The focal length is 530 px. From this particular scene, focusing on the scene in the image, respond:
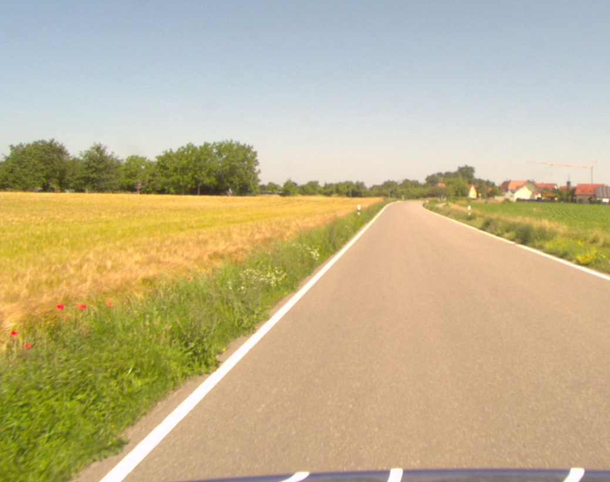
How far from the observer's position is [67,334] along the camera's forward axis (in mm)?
6080

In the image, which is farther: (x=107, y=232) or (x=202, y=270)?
(x=107, y=232)

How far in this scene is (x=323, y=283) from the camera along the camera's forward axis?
35.0 ft

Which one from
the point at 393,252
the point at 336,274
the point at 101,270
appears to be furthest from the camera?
the point at 393,252

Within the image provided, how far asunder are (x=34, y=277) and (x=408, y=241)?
12.6 m

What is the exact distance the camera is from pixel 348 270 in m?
12.5

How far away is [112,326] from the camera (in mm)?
6386

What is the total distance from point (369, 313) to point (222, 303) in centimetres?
204

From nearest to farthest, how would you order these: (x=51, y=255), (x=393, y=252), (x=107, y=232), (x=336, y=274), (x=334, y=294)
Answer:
1. (x=334, y=294)
2. (x=336, y=274)
3. (x=51, y=255)
4. (x=393, y=252)
5. (x=107, y=232)

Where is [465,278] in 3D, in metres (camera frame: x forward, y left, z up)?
(10.47, -3.33, -0.76)

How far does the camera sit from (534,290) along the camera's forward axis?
8854 mm

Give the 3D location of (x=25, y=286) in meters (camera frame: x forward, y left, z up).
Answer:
(9.25, 4.14, -0.67)

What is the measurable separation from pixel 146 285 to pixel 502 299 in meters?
5.49

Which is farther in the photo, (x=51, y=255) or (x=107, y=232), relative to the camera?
(x=107, y=232)

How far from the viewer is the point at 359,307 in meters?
8.20

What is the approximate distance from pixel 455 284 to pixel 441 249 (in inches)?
250

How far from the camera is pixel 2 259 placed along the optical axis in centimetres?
1444

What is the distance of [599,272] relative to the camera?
33.2 ft

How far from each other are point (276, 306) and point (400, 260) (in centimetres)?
609

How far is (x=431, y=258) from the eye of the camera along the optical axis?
1402 cm

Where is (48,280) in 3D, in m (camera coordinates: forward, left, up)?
(9.89, 4.09, -0.62)

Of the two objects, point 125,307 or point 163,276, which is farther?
point 163,276

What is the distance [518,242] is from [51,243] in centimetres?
1446
